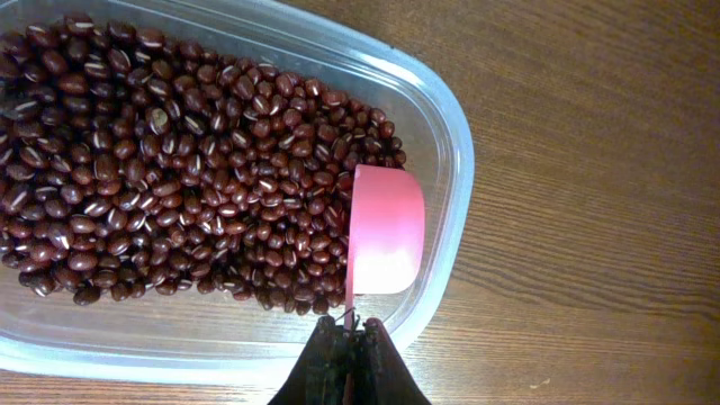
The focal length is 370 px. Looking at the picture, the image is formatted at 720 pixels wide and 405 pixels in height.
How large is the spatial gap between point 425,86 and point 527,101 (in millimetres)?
128

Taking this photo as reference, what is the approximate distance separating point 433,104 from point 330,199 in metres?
0.054

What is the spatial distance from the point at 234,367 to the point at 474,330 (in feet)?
0.487

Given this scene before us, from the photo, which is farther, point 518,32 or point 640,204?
point 640,204

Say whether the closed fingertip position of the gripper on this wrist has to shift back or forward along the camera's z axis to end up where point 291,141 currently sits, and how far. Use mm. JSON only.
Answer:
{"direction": "forward", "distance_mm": 41}

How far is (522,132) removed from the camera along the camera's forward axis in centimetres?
21.9

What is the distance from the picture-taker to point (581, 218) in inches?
9.64

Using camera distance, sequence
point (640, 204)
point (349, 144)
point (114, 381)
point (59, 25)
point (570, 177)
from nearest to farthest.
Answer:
point (59, 25)
point (349, 144)
point (114, 381)
point (570, 177)
point (640, 204)

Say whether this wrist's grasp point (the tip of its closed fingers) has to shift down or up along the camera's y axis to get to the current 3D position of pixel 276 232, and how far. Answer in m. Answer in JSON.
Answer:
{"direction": "up", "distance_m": 0.023}

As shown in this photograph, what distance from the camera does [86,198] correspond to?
0.117 meters

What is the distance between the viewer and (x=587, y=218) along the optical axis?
0.247 m

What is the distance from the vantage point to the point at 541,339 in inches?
10.07

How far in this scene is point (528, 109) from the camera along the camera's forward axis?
0.217 meters

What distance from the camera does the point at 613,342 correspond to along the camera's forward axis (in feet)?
0.912

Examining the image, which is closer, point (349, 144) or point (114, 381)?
point (349, 144)

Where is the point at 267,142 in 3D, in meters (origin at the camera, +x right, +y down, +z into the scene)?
(-0.032, -0.022, 0.132)

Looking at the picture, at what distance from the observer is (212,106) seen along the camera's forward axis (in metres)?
0.126

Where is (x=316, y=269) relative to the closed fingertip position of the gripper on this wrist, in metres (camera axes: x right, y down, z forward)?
(-0.016, -0.007, 0.055)

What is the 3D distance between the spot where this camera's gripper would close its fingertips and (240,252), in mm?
71

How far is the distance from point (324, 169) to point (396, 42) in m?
0.089

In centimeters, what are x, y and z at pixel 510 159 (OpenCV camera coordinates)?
(9.3, -2.6, 22.0)

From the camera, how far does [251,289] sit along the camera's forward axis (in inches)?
5.91

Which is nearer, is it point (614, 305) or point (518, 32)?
point (518, 32)

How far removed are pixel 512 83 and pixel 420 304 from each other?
0.478 feet

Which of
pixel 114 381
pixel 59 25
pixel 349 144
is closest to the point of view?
pixel 59 25

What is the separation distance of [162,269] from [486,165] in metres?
0.176

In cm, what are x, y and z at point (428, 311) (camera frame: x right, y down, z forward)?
(2.7, 4.1, 13.7)
